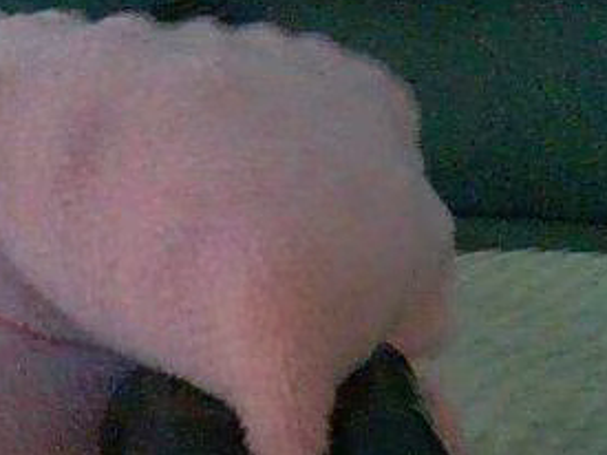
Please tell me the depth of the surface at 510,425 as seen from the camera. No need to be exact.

That's 516mm.

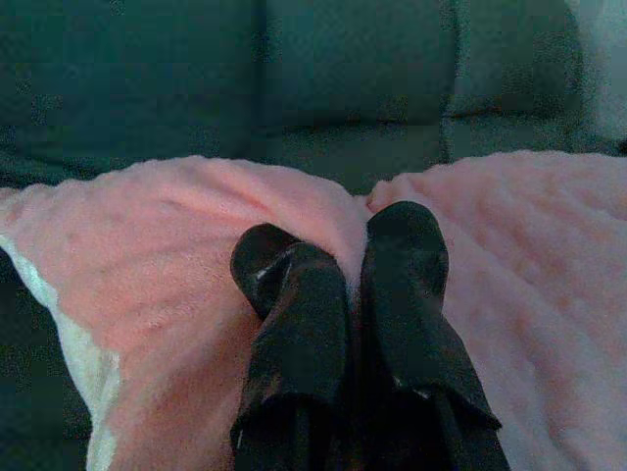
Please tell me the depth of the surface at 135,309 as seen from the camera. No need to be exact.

That's 105mm.

